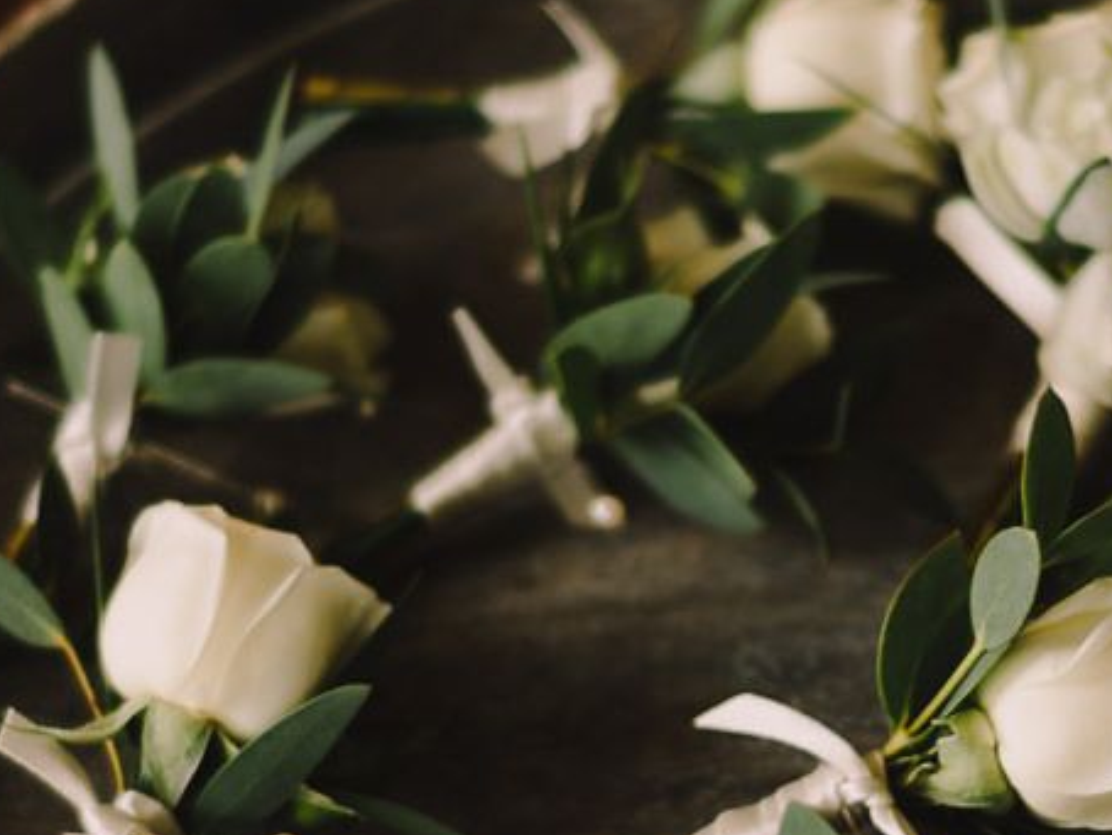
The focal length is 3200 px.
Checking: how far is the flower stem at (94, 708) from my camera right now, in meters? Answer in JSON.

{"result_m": 0.545}

